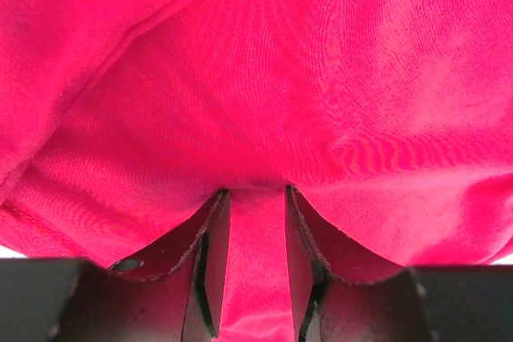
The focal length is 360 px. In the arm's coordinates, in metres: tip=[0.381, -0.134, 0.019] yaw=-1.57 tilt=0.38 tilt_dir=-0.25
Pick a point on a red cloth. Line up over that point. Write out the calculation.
Red cloth: pixel (148, 72)
Going straight down, the gripper lands at: (254, 191)
Offset right in the picture ≈ -0.035 m
Offset up in the picture ≈ 0.054 m
Picture right, in the arm's axes = (cos(yaw), sin(yaw)) = (cos(-1.57), sin(-1.57)) = (0.001, -1.000)
Picture up, in the arm's axes = (-sin(yaw), cos(yaw)) = (1.000, 0.001)
Move = offset right * picture right + offset up * picture up = -0.035 * (0.001, -1.000) + 0.054 * (1.000, 0.001) = (0.054, 0.035) m
Goal = tip + move = (0.381, -0.134) + (0.054, 0.035) = (0.435, -0.099) m
Distance to move = sqrt(0.054^2 + 0.035^2) = 0.064 m
Lined up to begin with (within 0.02 m)? 0.064 >= 0.02, so no
